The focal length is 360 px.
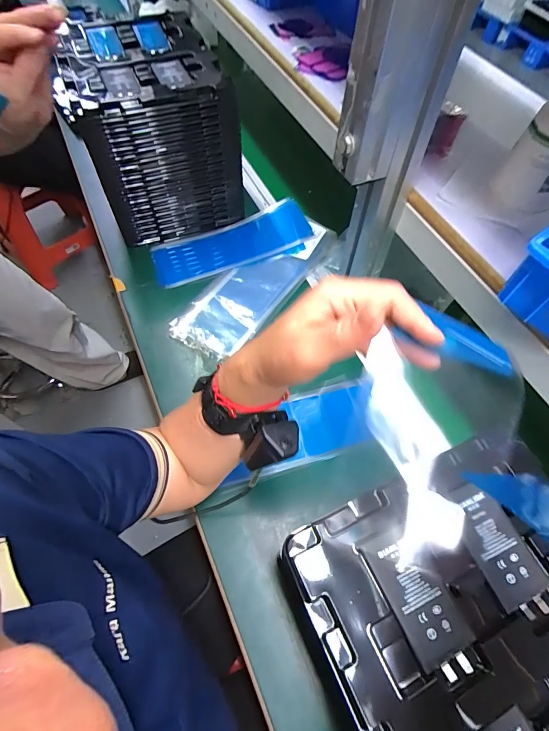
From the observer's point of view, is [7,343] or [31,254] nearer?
[7,343]

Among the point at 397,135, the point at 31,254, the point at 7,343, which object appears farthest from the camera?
the point at 31,254

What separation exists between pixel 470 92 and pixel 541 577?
0.661 metres

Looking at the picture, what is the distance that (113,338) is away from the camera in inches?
54.87

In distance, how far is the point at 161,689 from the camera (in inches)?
9.77

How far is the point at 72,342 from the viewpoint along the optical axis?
3.172 ft

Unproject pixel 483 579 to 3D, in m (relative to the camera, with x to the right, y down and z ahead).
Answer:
(0.153, 0.157, 0.260)

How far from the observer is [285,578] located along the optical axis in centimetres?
40.6

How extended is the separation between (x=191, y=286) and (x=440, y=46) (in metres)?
0.434

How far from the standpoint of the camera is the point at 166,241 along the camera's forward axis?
651mm

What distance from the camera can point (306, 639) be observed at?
1.246ft

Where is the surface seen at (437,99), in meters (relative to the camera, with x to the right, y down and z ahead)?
(0.140, -0.229, 0.316)

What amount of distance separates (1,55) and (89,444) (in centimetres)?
37.9

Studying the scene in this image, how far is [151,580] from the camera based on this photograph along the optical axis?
1.024 ft

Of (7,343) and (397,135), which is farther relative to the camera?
(7,343)

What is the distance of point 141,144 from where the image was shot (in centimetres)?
50.7

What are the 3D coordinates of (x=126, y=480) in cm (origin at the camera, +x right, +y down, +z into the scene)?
(-12.8, 9.9, 31.4)

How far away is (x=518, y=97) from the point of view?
0.568 m

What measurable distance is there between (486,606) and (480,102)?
0.689m

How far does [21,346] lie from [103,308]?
52.9 centimetres

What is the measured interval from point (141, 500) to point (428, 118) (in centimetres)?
42.6

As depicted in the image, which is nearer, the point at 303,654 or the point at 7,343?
the point at 303,654

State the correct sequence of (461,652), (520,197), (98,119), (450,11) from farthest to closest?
(98,119)
(520,197)
(450,11)
(461,652)
